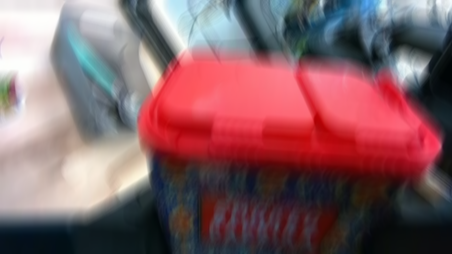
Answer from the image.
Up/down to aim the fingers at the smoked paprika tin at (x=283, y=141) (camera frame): up
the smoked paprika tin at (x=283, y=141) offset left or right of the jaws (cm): 0.2 right
